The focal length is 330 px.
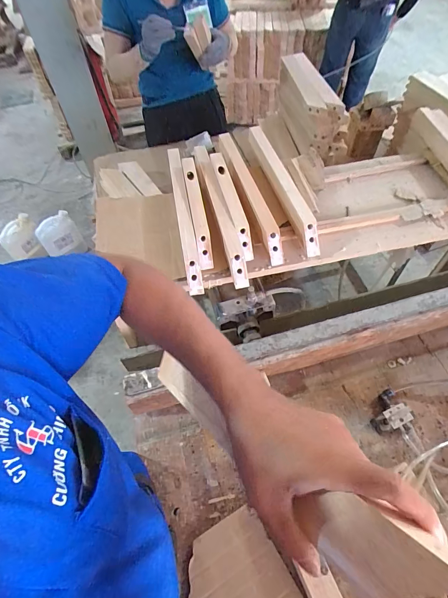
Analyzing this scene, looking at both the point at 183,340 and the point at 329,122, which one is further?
the point at 329,122

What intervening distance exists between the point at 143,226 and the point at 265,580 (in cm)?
72.2

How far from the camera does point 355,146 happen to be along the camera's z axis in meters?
1.211

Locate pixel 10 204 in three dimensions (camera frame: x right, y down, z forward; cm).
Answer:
(-147.7, -65.1, 226.0)

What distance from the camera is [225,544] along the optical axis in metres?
0.569

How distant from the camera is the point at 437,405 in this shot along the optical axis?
699mm

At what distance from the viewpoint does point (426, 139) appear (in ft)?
3.093

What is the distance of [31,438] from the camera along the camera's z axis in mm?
232

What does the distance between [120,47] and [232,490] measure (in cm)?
134.3

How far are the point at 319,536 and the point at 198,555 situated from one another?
0.424 meters

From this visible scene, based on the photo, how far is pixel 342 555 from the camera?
0.761 ft

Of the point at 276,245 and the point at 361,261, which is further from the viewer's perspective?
the point at 361,261

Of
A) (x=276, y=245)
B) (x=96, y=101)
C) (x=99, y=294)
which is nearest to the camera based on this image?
(x=99, y=294)

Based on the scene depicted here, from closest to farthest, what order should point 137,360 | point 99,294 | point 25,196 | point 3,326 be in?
point 3,326 < point 99,294 < point 137,360 < point 25,196

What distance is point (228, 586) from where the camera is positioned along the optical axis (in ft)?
1.770

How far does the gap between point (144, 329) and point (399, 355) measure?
0.659 metres

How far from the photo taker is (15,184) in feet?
7.519

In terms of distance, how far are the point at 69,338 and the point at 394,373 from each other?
0.699m

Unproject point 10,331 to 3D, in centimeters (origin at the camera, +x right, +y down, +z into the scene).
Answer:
(-16.5, 2.5, 25.3)

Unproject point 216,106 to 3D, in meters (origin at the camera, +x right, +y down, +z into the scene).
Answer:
(-0.037, -0.919, 1.562)

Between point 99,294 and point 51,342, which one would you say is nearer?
point 51,342

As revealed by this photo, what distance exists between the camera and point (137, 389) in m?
0.638

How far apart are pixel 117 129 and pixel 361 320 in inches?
74.32
